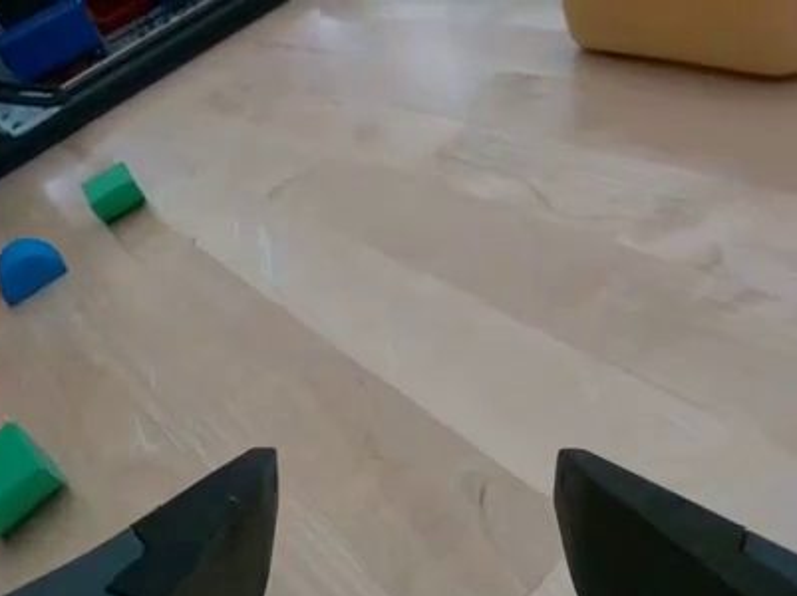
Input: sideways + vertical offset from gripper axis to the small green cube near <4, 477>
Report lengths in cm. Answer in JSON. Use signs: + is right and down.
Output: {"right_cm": -13.2, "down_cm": 6.1}
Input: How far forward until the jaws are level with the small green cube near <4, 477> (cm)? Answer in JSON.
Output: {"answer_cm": 9.9}
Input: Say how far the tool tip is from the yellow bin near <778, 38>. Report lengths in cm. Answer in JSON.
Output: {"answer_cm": 24.9}
